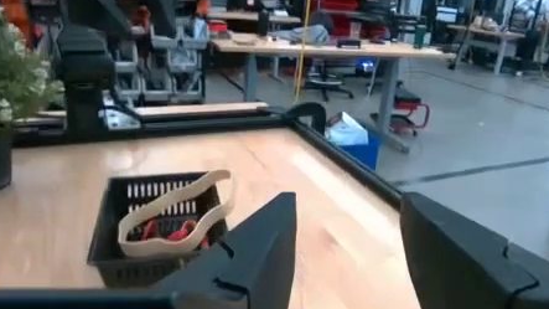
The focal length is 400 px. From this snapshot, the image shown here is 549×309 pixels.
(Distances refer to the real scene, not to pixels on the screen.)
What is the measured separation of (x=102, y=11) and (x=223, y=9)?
129.90 inches

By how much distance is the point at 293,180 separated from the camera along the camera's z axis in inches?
23.54

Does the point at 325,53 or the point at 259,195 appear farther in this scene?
the point at 325,53

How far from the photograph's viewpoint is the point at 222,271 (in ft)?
0.214

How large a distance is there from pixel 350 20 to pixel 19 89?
2.984 metres

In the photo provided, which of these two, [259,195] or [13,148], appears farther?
[13,148]

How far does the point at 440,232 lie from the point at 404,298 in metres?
0.337

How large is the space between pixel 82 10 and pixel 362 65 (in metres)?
4.719

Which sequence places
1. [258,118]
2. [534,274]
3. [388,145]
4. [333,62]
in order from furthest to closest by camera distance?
[333,62]
[388,145]
[258,118]
[534,274]

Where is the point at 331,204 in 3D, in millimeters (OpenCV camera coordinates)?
(78, 66, 539)

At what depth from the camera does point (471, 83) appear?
5388 millimetres

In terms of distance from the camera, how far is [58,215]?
0.480 metres

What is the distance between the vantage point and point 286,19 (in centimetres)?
333.1

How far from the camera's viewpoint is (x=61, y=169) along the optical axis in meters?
0.586

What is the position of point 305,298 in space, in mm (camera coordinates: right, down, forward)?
(29, 132, 374)

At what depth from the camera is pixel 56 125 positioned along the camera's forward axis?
2.220 feet

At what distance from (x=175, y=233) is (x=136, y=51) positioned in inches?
76.66

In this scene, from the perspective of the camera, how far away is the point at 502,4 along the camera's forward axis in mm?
5220

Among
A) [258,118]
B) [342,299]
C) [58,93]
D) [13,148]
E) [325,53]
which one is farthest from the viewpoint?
[325,53]

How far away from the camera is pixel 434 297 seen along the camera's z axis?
0.084 m

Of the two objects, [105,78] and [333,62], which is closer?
[105,78]

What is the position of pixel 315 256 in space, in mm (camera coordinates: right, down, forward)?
(45, 109, 435)

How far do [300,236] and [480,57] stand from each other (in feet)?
20.722
